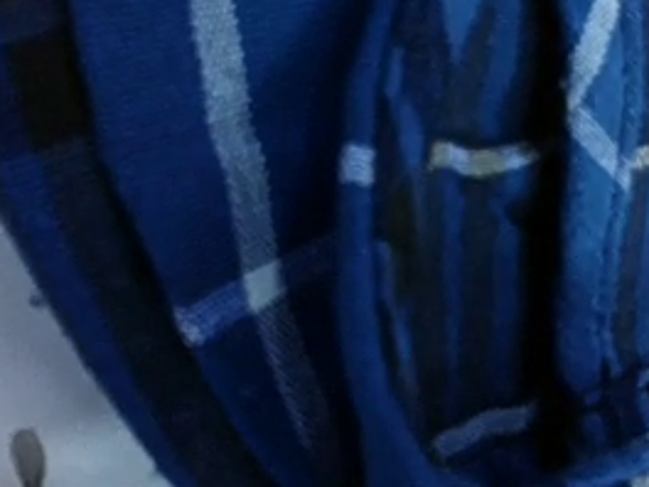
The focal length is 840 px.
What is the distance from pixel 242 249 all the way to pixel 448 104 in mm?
22

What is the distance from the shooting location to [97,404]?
8.2 centimetres

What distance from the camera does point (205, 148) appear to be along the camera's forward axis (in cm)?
6.6

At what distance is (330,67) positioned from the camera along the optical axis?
0.068 metres

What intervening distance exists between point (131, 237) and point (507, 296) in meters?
0.041

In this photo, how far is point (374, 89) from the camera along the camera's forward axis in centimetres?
6.7

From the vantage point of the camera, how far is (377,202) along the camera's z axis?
71 millimetres

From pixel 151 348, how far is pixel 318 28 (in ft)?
0.101

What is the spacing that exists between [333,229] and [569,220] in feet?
0.086

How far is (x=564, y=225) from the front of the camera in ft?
0.280

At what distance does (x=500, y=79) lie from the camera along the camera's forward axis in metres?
0.076

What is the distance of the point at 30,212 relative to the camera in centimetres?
6.6

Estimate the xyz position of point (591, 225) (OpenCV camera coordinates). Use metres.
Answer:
(0.028, -0.002, 0.085)

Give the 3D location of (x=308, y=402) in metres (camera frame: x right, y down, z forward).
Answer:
(-0.002, 0.015, 0.078)

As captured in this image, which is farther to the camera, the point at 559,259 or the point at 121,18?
the point at 559,259

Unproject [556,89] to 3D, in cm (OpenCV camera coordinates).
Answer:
(2.3, -1.5, 7.9)

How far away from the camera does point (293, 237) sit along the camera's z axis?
0.072 meters

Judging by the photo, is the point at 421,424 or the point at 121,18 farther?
the point at 421,424

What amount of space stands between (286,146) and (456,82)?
17 millimetres
